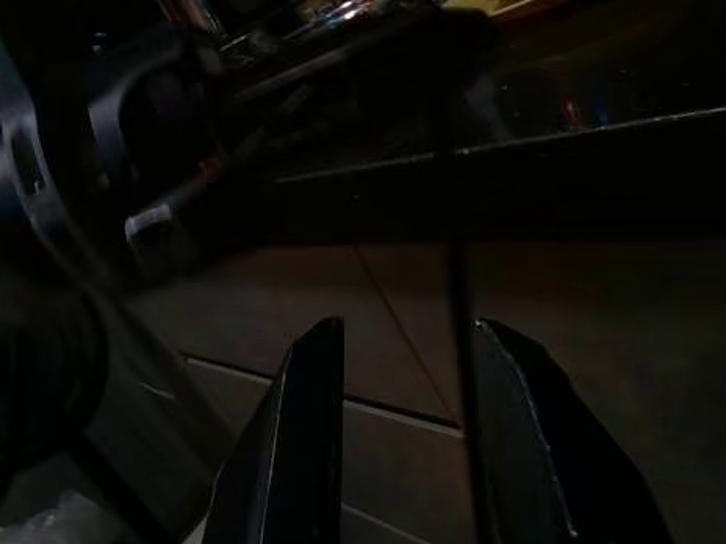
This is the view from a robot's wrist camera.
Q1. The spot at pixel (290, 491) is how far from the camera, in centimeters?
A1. Approximately 7.0 cm.

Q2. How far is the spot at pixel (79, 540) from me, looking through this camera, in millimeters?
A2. Approximately 999 mm.

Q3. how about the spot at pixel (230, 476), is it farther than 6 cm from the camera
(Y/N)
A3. Y

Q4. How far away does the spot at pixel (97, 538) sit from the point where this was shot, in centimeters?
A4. Maybe 101.0 cm.

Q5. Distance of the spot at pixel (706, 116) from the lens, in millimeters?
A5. Roughly 200 mm from the viewpoint.

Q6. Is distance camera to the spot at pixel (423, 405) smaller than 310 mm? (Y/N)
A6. N

